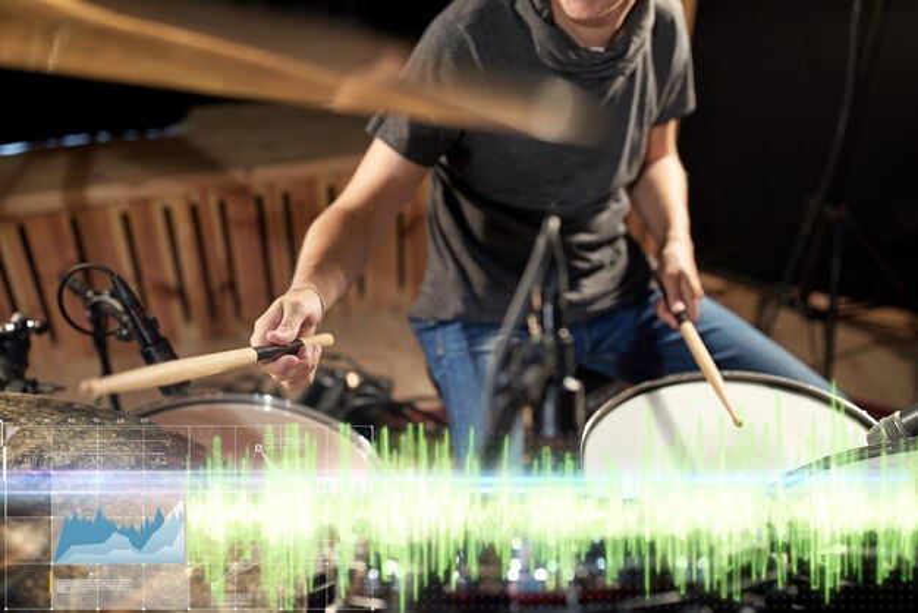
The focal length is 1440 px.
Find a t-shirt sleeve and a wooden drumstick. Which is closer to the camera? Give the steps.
T-shirt sleeve: at (428, 74), depth ≈ 224.2 cm
Wooden drumstick: at (194, 365), depth ≈ 182.8 cm
Depths: 182.8 < 224.2
Answer: wooden drumstick
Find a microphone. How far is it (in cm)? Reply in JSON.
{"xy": [145, 332], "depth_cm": 202.6}
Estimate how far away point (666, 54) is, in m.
2.41
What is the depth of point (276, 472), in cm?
192.8
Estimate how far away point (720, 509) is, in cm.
192.0
